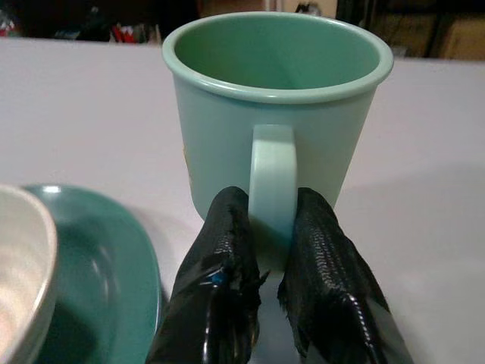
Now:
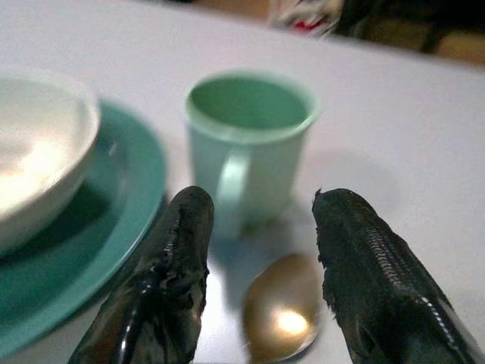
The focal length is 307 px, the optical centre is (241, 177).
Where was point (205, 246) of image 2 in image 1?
on the gripper
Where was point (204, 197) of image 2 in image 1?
on the gripper
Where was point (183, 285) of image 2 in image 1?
on the gripper
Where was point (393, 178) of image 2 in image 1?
[461, 251]
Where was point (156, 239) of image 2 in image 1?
on the gripper
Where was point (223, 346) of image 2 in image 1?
out of view
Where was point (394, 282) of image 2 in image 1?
on the gripper
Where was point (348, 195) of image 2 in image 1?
on the gripper
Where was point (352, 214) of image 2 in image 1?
on the gripper
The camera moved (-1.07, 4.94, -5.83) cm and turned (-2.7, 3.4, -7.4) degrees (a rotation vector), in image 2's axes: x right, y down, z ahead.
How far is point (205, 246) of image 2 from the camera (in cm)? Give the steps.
Same point in image 1: it moves with the camera, so can't triangulate
Estimated depth: about 7.9 cm
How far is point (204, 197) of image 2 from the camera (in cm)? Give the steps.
Same point in image 1: it moves with the camera, so can't triangulate
Estimated depth: about 9.1 cm
